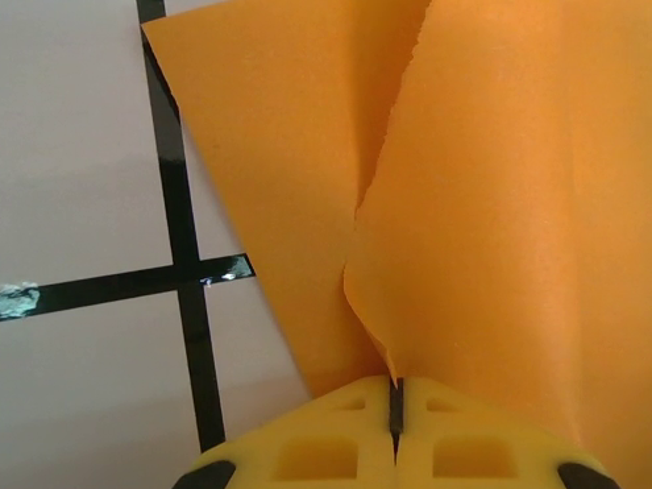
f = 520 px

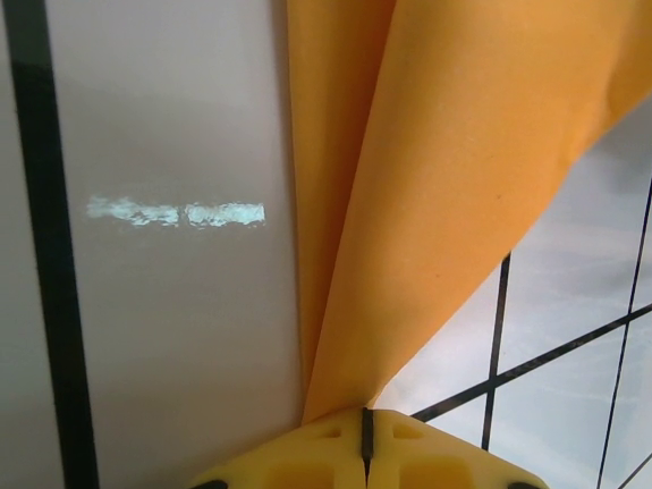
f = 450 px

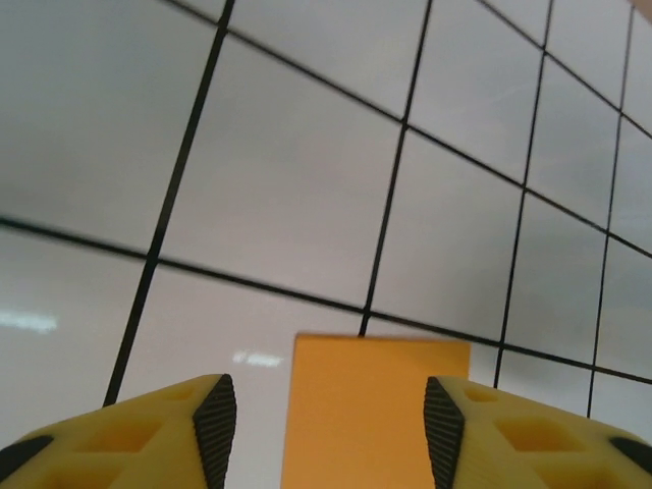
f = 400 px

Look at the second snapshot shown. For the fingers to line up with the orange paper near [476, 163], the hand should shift 2 centimeters right.
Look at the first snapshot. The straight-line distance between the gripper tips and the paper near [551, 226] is 4 centimeters.
